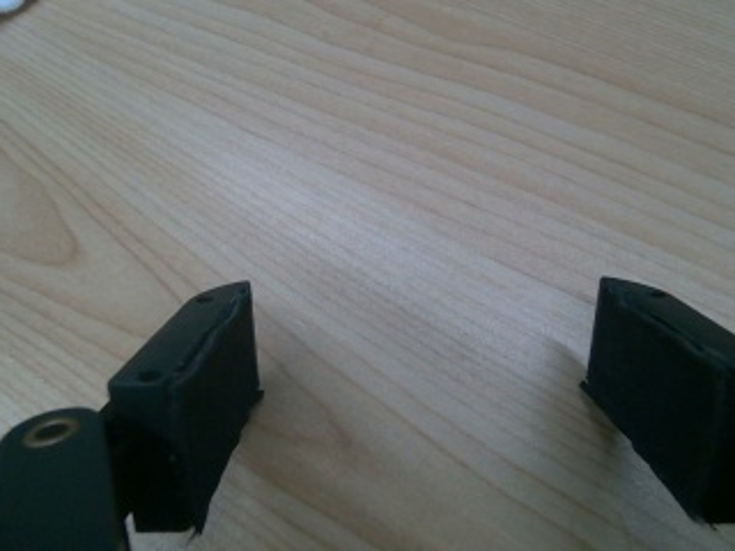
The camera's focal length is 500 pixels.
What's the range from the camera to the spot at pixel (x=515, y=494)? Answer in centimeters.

About 9.4 cm from the camera.

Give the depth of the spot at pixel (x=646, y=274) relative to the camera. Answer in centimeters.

That's 11.8 cm.

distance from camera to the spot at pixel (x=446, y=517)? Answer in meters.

0.092 m, roughly.

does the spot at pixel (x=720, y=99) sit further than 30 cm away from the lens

no

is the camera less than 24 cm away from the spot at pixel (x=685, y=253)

yes

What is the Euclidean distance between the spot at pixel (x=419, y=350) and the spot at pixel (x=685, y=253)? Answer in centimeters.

I'd say 7.2 cm.

